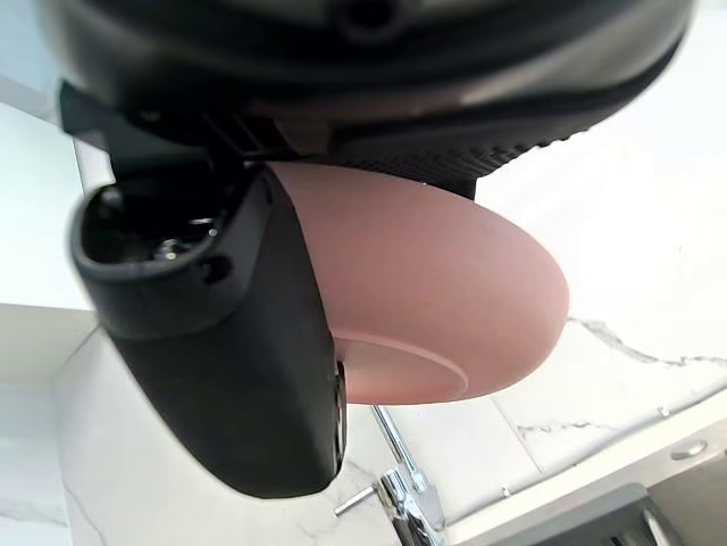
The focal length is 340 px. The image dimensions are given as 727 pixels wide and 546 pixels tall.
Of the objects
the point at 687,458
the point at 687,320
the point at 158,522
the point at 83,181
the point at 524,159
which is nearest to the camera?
the point at 687,458

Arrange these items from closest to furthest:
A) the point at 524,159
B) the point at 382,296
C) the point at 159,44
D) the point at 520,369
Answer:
1. the point at 159,44
2. the point at 382,296
3. the point at 520,369
4. the point at 524,159

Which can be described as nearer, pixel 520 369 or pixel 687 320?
pixel 520 369

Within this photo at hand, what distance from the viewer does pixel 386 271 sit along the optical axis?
0.08 metres

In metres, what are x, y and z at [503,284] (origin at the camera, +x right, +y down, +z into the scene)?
(0.035, 0.002, 0.088)

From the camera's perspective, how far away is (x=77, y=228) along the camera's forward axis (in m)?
0.05

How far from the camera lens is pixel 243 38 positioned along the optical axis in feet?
0.13

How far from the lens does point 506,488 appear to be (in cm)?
42.5

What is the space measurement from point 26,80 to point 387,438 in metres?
1.24

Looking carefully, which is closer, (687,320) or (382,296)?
(382,296)

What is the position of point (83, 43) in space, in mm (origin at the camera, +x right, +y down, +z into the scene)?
(-36, -30, 43)

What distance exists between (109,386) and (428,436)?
80.0 centimetres

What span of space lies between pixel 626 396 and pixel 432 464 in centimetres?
25.4

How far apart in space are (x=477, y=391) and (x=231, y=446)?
0.09 m

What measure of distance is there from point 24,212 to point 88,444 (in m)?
0.57

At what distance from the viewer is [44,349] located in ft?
2.77

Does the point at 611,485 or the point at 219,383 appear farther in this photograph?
the point at 611,485

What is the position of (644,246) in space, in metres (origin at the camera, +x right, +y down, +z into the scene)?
(0.325, -0.037, 0.405)

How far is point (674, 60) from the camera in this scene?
41.9 centimetres

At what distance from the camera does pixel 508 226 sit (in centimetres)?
8.9

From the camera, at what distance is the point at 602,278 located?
0.42 metres

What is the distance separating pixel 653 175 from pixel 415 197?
0.48m

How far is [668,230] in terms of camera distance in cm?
39.7
